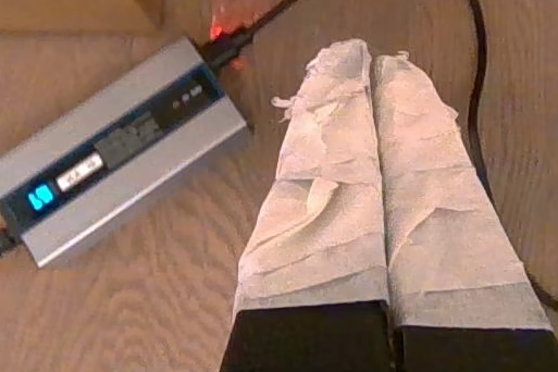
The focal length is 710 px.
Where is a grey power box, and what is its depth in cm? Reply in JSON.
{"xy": [79, 177], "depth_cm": 59.5}
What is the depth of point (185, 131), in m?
0.602
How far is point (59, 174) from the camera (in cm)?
59.5
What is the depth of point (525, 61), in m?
0.661
